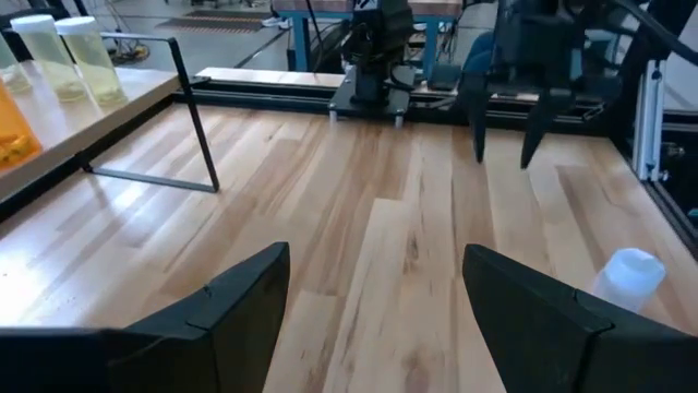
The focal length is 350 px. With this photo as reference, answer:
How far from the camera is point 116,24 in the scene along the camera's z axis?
13.423 ft

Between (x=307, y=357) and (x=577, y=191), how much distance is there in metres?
0.371

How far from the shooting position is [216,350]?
0.057 m

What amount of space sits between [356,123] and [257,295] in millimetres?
524

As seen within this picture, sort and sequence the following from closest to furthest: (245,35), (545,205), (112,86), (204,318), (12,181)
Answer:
1. (204,318)
2. (12,181)
3. (112,86)
4. (545,205)
5. (245,35)

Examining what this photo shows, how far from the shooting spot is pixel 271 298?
0.280 feet

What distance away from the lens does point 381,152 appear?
0.508 metres

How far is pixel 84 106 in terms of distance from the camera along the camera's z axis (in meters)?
0.292

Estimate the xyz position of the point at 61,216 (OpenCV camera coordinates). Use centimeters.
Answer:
(-34.0, 2.0, 40.9)

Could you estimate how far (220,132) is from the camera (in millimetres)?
567

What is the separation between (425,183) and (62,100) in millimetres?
378

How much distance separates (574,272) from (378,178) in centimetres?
23.6

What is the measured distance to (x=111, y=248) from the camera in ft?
1.206

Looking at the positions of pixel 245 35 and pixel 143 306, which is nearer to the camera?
pixel 143 306

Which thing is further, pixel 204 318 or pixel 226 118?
pixel 226 118

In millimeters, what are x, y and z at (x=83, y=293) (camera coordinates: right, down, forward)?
(-248, 86, 323)

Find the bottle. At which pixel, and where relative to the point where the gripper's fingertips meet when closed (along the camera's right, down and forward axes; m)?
[632, 276], offset (0.194, 0.037, 0.145)

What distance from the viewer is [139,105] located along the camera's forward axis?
307 mm
